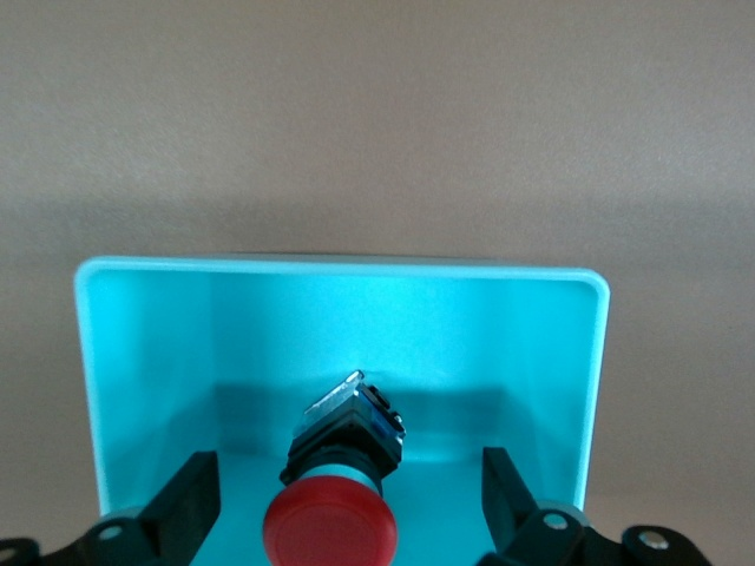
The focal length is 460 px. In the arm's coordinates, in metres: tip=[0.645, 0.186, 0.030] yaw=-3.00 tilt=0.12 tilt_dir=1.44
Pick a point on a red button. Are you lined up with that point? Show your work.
Red button: pixel (326, 521)
Going straight down, the gripper lands at: (352, 460)
Error right in the image ≈ -0.003 m
Error up in the image ≈ 0.007 m (measured in the arm's xy plane; from this camera angle, the point appears below the landing spot)
Image right, in the arm's axes = (cos(yaw), sin(yaw)) = (cos(-3.00), sin(-3.00)) = (-0.990, -0.141)
Image up, in the arm's axes = (-sin(yaw), cos(yaw)) = (0.141, -0.990)
Move = error right × image right + error up × image up = -0.003 × (-0.990, -0.141) + 0.007 × (0.141, -0.990) = (0.004, -0.007) m
Target = tip + move = (0.645, 0.186) + (0.004, -0.007) = (0.649, 0.179) m
Length of the move = √(0.004² + (-0.007)²) = 0.008 m
Lined up (within 0.02 m)? 0.008 < 0.02, so yes
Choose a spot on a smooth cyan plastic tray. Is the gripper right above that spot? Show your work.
Smooth cyan plastic tray: pixel (210, 353)
Going straight down, the gripper lands at: (352, 460)
Error right in the image ≈ -0.063 m
Error up in the image ≈ 0.029 m
Image right, in the arm's axes = (cos(yaw), sin(yaw)) = (cos(-3.00), sin(-3.00)) = (-0.990, -0.141)
Image up, in the arm's axes = (-sin(yaw), cos(yaw)) = (0.141, -0.990)
Move = error right × image right + error up × image up = -0.063 × (-0.990, -0.141) + 0.029 × (0.141, -0.990) = (0.066, -0.020) m
Target = tip + move = (0.645, 0.186) + (0.066, -0.020) = (0.711, 0.166) m
Length of the move = √(0.066² + (-0.020)²) = 0.069 m
Lined up (within 0.02 m)? 0.069 ≥ 0.02, so no
